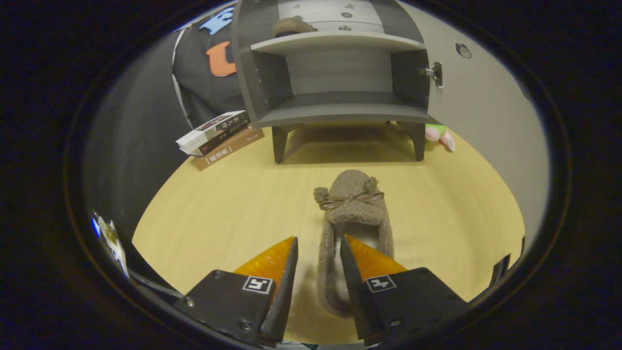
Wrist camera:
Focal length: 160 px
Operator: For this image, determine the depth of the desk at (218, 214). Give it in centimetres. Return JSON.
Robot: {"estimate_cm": 25.9}
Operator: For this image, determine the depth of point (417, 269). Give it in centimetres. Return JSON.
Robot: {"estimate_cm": 6.8}
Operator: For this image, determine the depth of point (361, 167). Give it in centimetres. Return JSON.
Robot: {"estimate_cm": 34.2}
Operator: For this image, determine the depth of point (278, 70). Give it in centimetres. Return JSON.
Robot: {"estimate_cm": 33.3}
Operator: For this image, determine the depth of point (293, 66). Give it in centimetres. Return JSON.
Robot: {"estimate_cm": 39.7}
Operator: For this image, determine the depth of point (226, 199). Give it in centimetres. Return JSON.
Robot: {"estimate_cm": 29.4}
